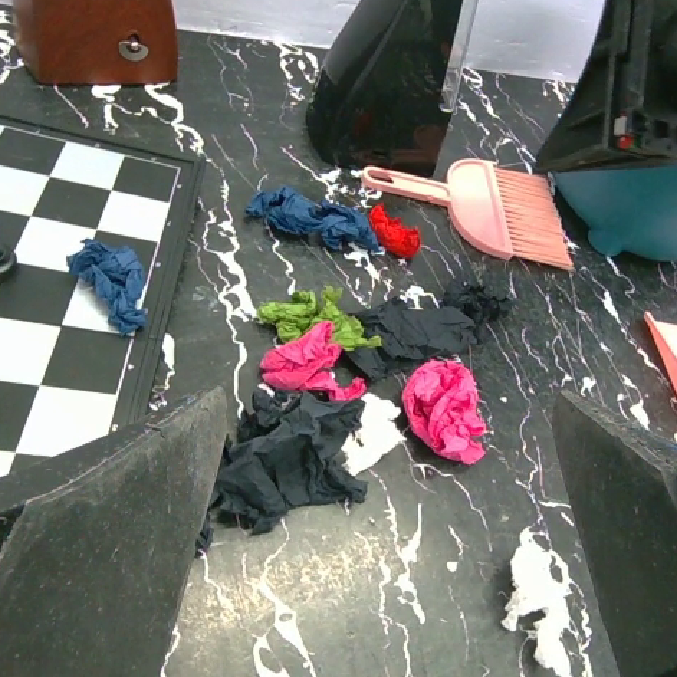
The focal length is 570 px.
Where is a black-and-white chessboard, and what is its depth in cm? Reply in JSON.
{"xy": [51, 378], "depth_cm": 28.1}
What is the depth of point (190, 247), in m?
0.381
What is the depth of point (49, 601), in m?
0.075
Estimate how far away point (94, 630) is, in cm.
8.6
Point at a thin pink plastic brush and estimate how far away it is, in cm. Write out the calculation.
Pixel: (500, 209)
Endpoints: (362, 171), (561, 229)
Apparent size = sqrt((561 - 362)**2 + (229 - 171)**2) = 207 px
Physical size ~ 19.3 cm
Distance = focal length * physical size / apparent size = 570 * 19.3 / 207 = 53.1 cm
